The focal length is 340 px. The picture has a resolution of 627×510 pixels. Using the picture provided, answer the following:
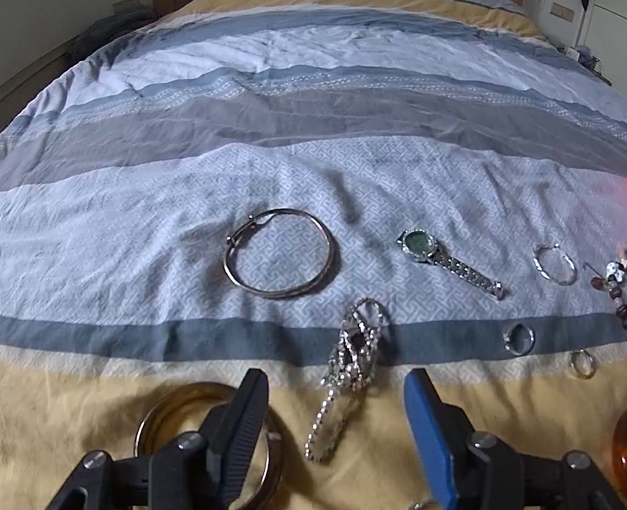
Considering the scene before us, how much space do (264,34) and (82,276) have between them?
27.01 inches

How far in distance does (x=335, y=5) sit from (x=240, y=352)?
1.201 metres

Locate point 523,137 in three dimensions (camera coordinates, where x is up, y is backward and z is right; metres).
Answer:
(0.144, -0.318, 0.240)

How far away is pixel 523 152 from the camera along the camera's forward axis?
0.293m

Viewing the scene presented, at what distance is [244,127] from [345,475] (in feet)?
1.040

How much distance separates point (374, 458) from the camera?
13.1 cm

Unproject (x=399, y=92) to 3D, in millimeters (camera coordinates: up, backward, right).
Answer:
(209, -381, 105)

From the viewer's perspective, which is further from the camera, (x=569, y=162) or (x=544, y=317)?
(x=569, y=162)

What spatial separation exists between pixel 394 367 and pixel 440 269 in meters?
0.073

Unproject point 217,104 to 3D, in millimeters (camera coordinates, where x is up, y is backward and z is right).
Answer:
(189, -377, -121)

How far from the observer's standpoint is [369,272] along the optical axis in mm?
200

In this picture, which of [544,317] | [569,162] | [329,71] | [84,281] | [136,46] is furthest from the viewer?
[136,46]

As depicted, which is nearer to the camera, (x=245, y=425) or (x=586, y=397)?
(x=245, y=425)

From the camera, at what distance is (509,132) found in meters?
0.324

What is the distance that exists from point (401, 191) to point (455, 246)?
0.064 m

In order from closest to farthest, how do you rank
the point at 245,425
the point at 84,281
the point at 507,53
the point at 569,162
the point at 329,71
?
1. the point at 245,425
2. the point at 84,281
3. the point at 569,162
4. the point at 329,71
5. the point at 507,53

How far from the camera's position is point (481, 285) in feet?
0.621

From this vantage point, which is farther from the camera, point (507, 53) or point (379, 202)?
point (507, 53)

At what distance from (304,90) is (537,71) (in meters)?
0.571

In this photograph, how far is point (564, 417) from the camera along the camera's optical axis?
130 mm

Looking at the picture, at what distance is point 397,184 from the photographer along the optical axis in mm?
255

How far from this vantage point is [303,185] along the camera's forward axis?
0.817 feet

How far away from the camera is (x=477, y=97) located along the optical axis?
1.294ft
